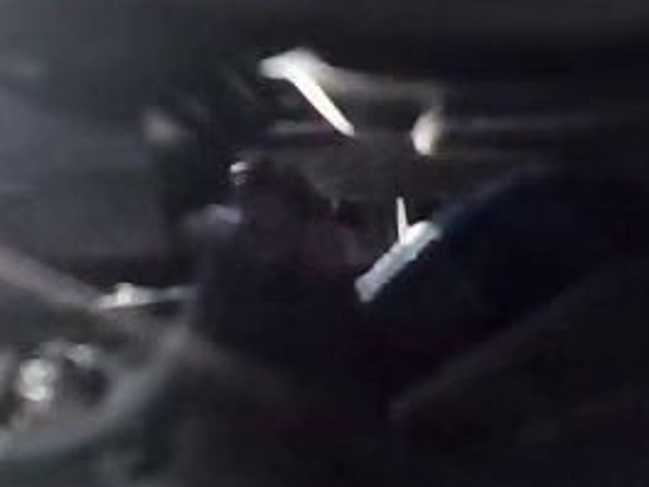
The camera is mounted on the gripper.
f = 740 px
Prompt: From the camera, how far is the point at (170, 40)? I need it in inches.
Response: 2.7 in

Prompt: what's the real distance the point at (229, 158) to the point at (387, 320)
I need it in inches.
Response: 0.8 in

Prompt: What distance is the point at (276, 289) from the camera at? I need it in inches.
Response: 2.4 in

Prompt: Compute the depth of the point at (377, 67) in camera coordinates. I need it in inches.
Response: 2.8 in

Prompt: Could you estimate how far the point at (352, 463) is from the camera? I need it in inches.
Response: 2.3 in

Prompt: Distance of the point at (276, 289) relative to the point at (377, 67)? I need it in inches.
Response: 0.9 in

